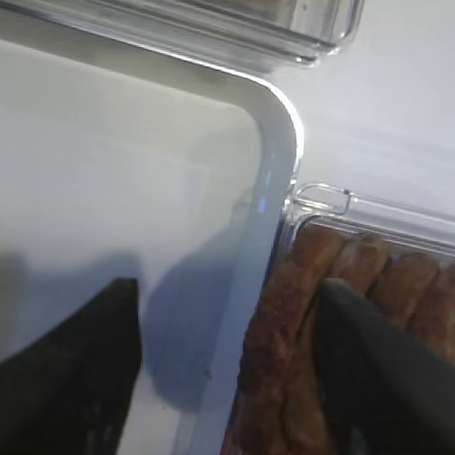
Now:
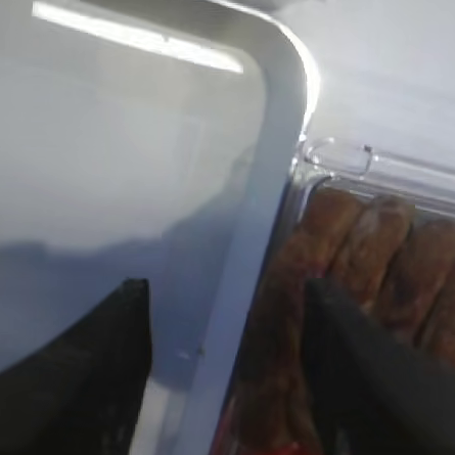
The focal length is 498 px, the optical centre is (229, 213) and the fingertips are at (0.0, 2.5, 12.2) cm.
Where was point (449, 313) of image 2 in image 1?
[421, 335]
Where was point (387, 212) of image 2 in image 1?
[365, 246]
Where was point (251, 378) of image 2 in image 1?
[248, 389]
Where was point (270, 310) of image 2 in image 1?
[263, 330]
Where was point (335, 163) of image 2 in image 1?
[320, 203]
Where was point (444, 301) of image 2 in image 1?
[416, 325]
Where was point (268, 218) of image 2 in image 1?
[266, 252]
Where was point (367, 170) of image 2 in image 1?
[347, 210]
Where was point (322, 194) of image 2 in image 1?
[309, 230]
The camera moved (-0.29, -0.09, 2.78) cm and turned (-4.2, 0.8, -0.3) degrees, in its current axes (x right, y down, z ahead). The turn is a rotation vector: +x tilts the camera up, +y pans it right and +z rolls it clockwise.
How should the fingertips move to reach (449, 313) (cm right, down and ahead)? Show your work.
Same point in image 1: (421, 335)
Lens distortion: small
With the camera's turn undone = (421, 335) rotated by (4.2, -0.8, 0.3) degrees = (410, 297)
Parallax in x = 410 - 449 = -39 px
Pixels from centre = 410 - 229 = 181 px
Depth = (focal length * move right - pixels from centre * move ahead) / parallax = (498 * (-0.29) - 181 * 2.78) / (-39) = (-144.42 - 503.18) / (-39) = -647.6 / (-39) = 16.6 cm
Right of the camera = (x - centre x) * depth / focal length = (449 - 229) * 16.6 / 498 = 7.3 cm
Down from the camera = (y - centre y) * depth / focal length = (313 - 213) * 16.6 / 498 = 3.3 cm
From the fingertips = (right, down, depth) - fingertips = (7.3, 3.3, 16.6) - (0.0, 2.5, 12.2) = (7.3, 0.8, 4.4) cm
Is that point where the fingertips would close? no
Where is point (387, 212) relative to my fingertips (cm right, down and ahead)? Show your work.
Same point in image 1: (365, 246)
Lens distortion: small
With the camera's turn undone = (365, 246) rotated by (4.2, -0.8, 0.3) degrees = (357, 210)
Parallax in x = 357 - 387 = -30 px
Pixels from centre = 357 - 229 = 128 px
Depth = (focal length * move right - pixels from centre * move ahead) / parallax = (498 * (-0.29) - 128 * 2.78) / (-30) = (-144.42 - 355.84) / (-30) = -500.26 / (-30) = 16.7 cm
Right of the camera = (x - centre x) * depth / focal length = (387 - 229) * 16.7 / 498 = 5.3 cm
Down from the camera = (y - centre y) * depth / focal length = (212 - 213) * 16.7 / 498 = 0.0 cm
From the fingertips = (right, down, depth) - fingertips = (5.3, 0.0, 16.7) - (0.0, 2.5, 12.2) = (5.3, -2.5, 4.5) cm
Is that point where the fingertips would close? no
